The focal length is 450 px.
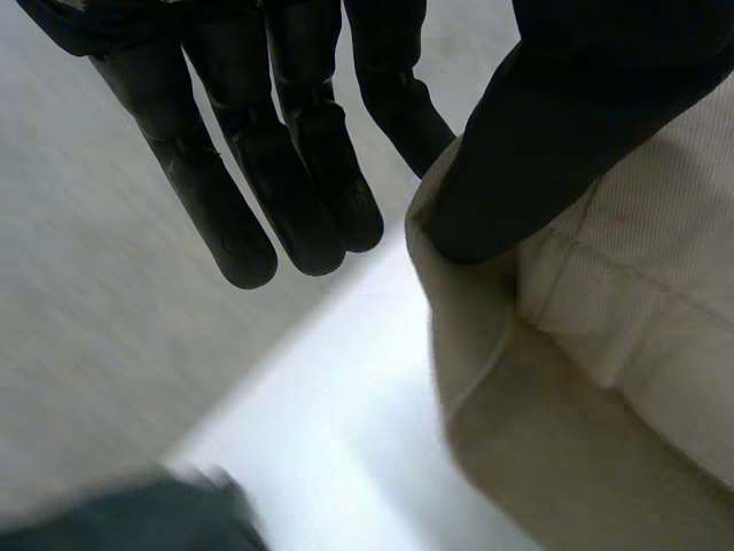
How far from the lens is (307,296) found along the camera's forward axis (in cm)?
66.2

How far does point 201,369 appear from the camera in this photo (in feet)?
2.012

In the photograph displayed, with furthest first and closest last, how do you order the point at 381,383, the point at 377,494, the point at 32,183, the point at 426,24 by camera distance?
the point at 426,24
the point at 32,183
the point at 381,383
the point at 377,494

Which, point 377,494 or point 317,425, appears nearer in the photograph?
point 377,494

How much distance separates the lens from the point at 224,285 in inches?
24.12

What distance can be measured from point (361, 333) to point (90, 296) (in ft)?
1.108

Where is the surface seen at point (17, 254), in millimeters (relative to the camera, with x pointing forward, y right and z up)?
(515, -405, 29)

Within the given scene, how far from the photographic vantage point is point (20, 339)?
20.69 inches

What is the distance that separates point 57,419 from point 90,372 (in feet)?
0.220

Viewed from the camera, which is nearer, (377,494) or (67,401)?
(377,494)

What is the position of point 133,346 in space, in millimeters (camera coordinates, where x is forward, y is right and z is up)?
(576, -301, -86)

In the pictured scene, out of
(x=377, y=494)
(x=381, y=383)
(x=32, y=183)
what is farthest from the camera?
(x=32, y=183)

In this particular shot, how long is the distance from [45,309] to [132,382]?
0.135 m

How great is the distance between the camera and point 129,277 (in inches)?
22.22

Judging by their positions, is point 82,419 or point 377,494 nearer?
point 377,494

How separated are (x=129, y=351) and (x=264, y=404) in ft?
0.621

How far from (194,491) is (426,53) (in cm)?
65.7

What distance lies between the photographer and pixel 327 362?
1.740 ft

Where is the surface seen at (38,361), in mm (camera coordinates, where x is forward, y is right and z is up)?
(535, -396, -98)

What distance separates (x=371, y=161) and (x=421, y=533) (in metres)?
0.523

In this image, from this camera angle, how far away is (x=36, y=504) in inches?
21.77

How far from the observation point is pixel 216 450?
554 mm

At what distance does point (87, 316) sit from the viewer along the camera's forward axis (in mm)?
551
